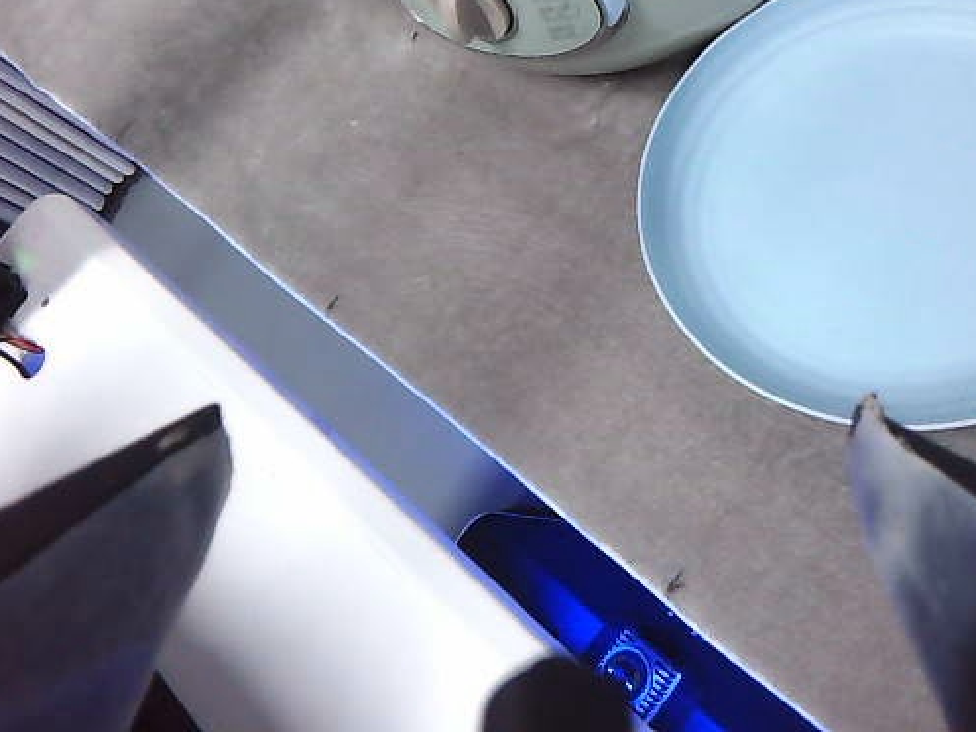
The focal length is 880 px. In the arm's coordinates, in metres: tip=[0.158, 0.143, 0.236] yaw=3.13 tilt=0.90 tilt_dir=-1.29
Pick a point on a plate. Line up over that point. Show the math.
Plate: at (902, 193)
Where the gripper would land: (747, 600)
Offset right in the picture ~ 0.078 m
Offset up in the picture ~ 0.151 m
Picture right, in the arm's axes = (cos(yaw), sin(yaw)) = (cos(3.13), sin(3.13)) = (-1.000, 0.012)
Picture up, in the arm's axes = (-sin(yaw), cos(yaw)) = (-0.012, -1.000)
Move = offset right * picture right + offset up * picture up = 0.078 * (-1.000, 0.012) + 0.151 * (-0.012, -1.000) = (-0.080, -0.150) m
New position = tip + move = (0.158, 0.143) + (-0.080, -0.150) = (0.078, -0.007) m
Length of the move = sqrt((-0.080)**2 + (-0.150)**2) = 0.170 m
Lined up to begin with (within 0.02 m)? 0.170 >= 0.02, so no
